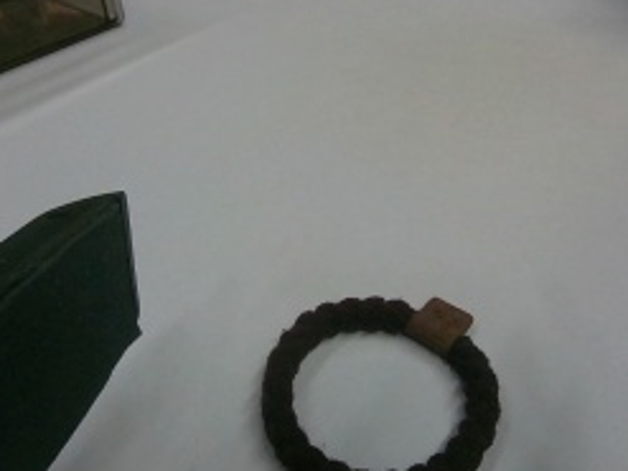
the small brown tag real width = 0.5 inches
